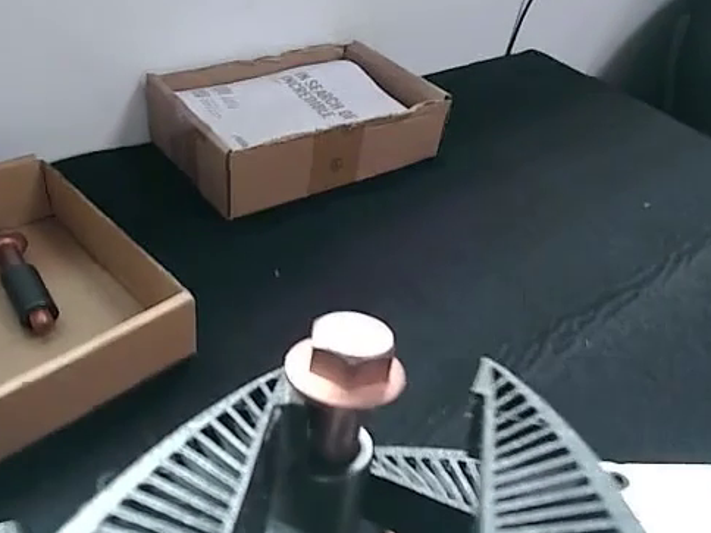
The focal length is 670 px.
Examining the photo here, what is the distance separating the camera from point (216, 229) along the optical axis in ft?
1.292

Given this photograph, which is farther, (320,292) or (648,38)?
(648,38)

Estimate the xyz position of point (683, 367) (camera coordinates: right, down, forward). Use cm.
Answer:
(18.0, 5.6, 36.4)

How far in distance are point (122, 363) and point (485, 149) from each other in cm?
34.4

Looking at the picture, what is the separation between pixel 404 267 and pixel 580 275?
114mm

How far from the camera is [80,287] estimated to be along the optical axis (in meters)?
0.328

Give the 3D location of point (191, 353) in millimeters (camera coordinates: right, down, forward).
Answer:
(-75, 40, 305)

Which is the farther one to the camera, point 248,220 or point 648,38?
point 648,38

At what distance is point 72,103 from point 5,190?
0.296 ft

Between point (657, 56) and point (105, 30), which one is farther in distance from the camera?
point (657, 56)

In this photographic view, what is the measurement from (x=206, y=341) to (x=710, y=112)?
720mm

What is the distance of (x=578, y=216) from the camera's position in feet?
1.535

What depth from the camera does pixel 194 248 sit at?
37.7 centimetres

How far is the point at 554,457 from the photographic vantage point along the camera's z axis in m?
0.096

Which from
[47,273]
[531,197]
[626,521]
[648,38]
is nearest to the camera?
[626,521]

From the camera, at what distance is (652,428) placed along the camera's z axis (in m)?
0.324

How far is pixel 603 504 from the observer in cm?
8.7

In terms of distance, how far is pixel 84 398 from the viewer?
270mm

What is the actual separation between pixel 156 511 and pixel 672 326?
369 mm

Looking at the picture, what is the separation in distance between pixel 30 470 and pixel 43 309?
73 mm

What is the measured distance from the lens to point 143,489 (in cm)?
9.3

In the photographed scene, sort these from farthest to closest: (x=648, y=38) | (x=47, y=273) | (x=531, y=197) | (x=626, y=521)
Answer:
1. (x=648, y=38)
2. (x=531, y=197)
3. (x=47, y=273)
4. (x=626, y=521)

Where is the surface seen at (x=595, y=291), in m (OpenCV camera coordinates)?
(0.147, 0.015, 0.406)
